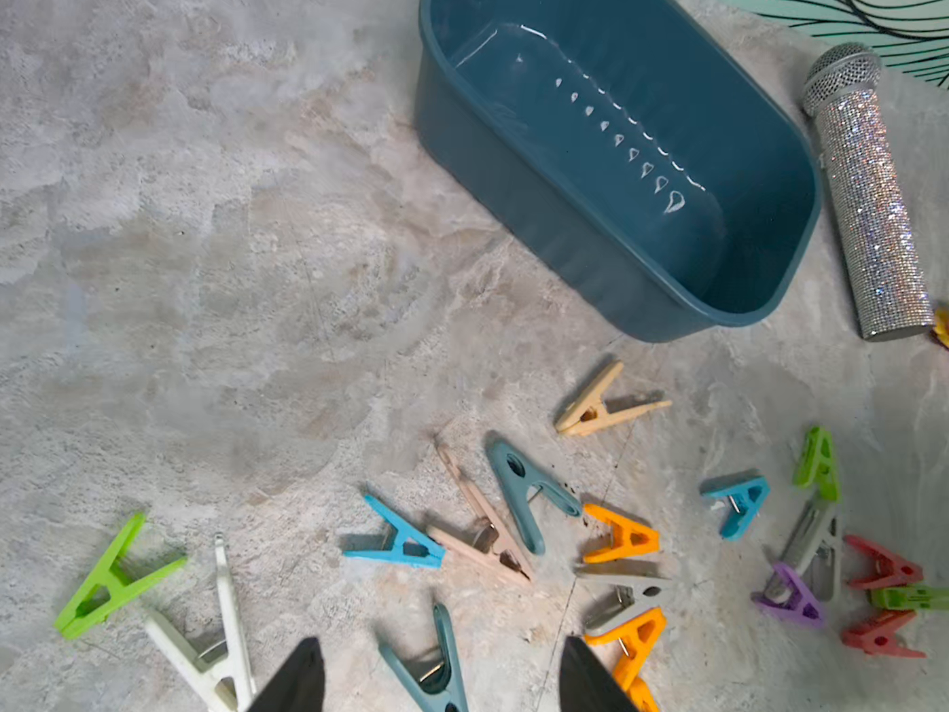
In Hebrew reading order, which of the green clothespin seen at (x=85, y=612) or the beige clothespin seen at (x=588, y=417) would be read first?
the beige clothespin
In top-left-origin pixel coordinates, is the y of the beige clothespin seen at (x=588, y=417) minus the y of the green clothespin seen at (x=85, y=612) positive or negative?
negative
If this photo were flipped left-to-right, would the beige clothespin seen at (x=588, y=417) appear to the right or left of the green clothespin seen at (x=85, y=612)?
left
